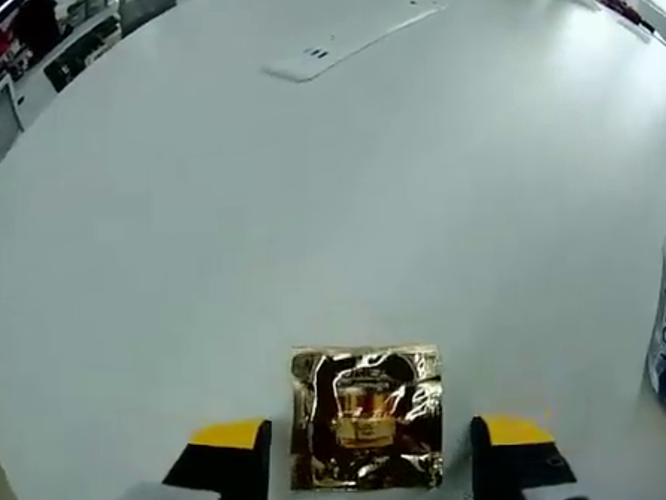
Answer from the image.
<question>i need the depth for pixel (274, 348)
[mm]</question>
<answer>The camera is 134mm from pixel (274, 348).</answer>
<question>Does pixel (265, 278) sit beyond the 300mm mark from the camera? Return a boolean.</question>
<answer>false</answer>
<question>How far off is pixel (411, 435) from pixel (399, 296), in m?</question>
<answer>roughly 0.062m</answer>
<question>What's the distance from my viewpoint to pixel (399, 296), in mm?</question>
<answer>Its depth is about 138mm.</answer>
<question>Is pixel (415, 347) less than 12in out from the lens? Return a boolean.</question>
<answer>true</answer>
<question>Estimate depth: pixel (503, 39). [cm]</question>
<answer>Maybe 25.6cm.</answer>
